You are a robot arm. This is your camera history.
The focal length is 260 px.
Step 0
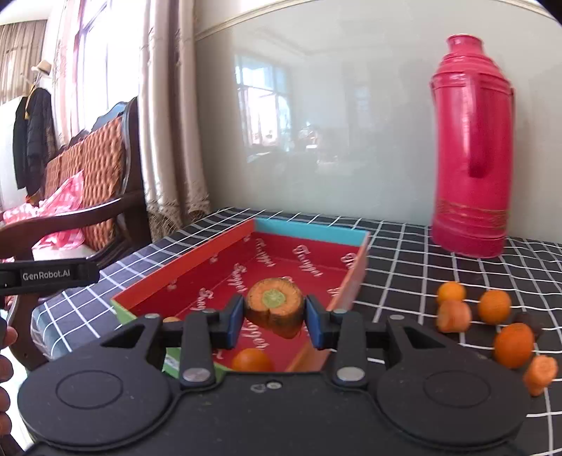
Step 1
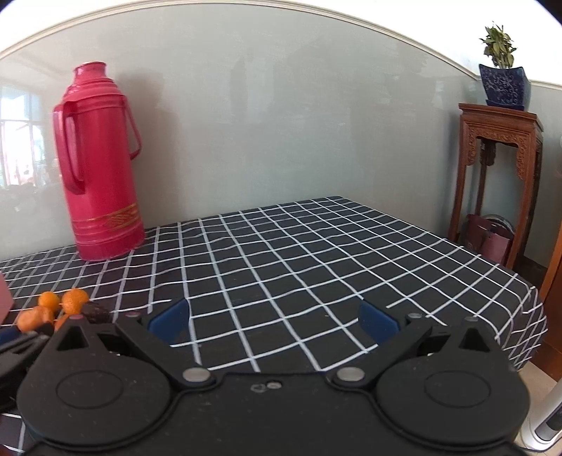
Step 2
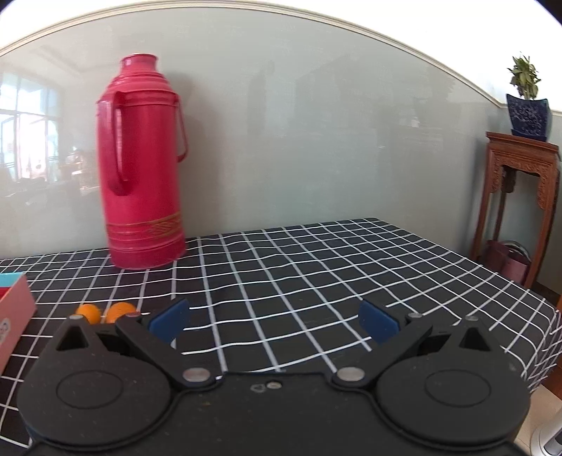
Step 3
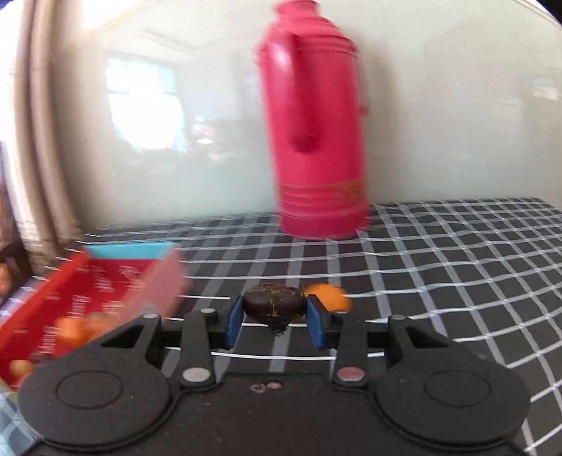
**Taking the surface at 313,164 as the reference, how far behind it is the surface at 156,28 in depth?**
53 millimeters

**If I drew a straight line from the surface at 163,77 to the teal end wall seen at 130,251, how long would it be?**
375 millimeters

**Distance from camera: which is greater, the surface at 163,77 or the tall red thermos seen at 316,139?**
the surface at 163,77

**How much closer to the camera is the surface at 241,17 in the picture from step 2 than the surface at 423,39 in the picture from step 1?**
209 millimeters

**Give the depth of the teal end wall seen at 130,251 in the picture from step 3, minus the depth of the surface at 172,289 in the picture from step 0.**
50 millimeters

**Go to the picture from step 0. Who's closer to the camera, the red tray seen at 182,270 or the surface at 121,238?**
the red tray seen at 182,270

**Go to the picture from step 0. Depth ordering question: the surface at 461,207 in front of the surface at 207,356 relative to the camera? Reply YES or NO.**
NO

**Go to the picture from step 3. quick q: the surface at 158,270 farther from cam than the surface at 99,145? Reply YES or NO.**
NO

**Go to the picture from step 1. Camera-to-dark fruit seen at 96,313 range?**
219 millimeters

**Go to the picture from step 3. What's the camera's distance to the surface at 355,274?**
277 millimeters

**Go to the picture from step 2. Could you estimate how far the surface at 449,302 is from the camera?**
283 millimeters

